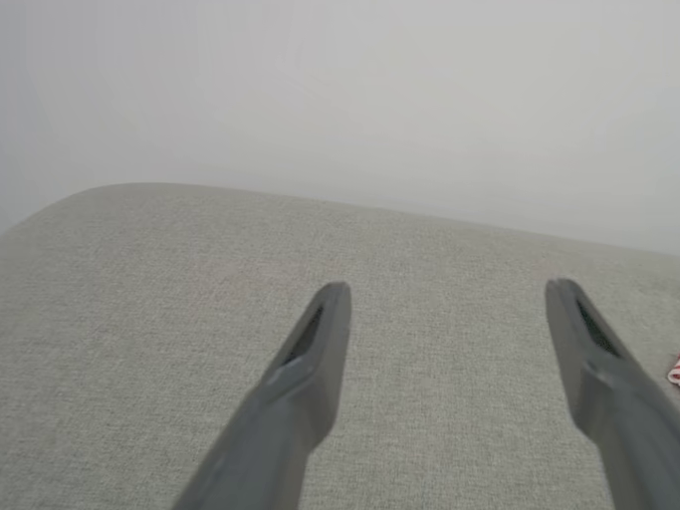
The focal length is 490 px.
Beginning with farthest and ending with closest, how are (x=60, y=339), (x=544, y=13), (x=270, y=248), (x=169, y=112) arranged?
(x=169, y=112)
(x=544, y=13)
(x=270, y=248)
(x=60, y=339)

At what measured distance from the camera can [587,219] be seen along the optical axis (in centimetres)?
64.7

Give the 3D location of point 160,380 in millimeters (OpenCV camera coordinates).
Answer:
(-92, 65, 290)

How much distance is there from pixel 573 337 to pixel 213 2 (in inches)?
24.21

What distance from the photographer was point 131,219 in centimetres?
45.3

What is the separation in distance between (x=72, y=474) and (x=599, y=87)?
614 millimetres

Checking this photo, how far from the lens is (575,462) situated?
237 mm

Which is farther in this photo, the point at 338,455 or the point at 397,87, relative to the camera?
the point at 397,87

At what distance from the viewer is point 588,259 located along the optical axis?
1.305 ft

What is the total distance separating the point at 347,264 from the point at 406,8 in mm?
334

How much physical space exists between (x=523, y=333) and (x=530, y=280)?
67 mm

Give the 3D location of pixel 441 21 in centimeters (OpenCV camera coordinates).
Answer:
(11.5, -27.3, 54.1)

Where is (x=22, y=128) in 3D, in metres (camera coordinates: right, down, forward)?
(-0.403, -0.165, 0.708)

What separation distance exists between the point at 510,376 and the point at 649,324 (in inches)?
5.08

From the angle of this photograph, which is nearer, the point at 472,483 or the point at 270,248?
the point at 472,483

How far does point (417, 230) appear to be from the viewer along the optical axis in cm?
44.0

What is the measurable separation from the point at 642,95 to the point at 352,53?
0.370m

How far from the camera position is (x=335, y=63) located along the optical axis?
0.591m

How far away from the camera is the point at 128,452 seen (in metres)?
0.252

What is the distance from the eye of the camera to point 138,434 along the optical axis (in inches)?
10.23

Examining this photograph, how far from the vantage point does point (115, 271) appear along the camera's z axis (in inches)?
15.12

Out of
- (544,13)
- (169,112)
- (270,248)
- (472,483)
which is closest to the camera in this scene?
(472,483)
